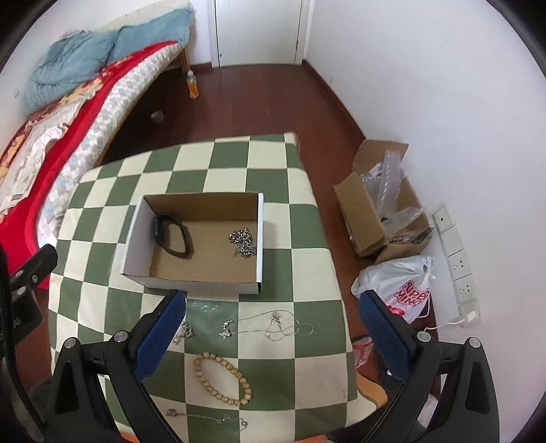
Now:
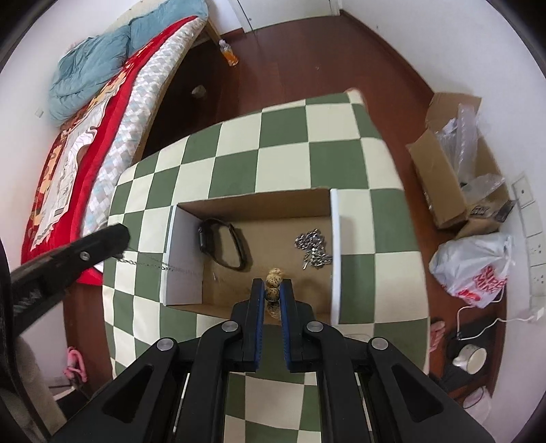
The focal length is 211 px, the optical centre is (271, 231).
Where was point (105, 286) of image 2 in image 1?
[54, 274]
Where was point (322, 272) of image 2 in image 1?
[249, 260]
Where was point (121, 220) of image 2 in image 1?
[79, 214]
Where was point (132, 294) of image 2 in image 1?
[81, 280]
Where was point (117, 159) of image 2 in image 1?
[81, 160]
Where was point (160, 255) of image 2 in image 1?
[114, 244]
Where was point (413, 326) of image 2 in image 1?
[327, 306]
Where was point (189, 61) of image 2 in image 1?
[155, 84]
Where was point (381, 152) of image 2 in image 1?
[302, 179]
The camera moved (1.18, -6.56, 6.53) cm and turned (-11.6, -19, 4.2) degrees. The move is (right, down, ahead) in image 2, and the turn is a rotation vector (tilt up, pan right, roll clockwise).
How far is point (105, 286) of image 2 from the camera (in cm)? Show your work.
Same point in image 1: (54, 274)
Lens distortion: too large to triangulate
Depth by eye ≈ 33.4 cm
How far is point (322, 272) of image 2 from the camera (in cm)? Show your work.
Same point in image 1: (249, 260)
Lens distortion: small
Without the rotation = (249, 260) rotated by (11.6, 19, -4.2) degrees = (321, 216)
Disparity in y = 216 - 272 = -56 px
Pixels from centre = 216 - 231 = -15 px
Depth = (focal length × move down - pixels from centre × move ahead) / disparity = (211 × (-6.56) - (-15) × 6.53) / (-56) = (-1384.16 - (-97.95)) / (-56) = -1286.21 / (-56) = 23.0 cm
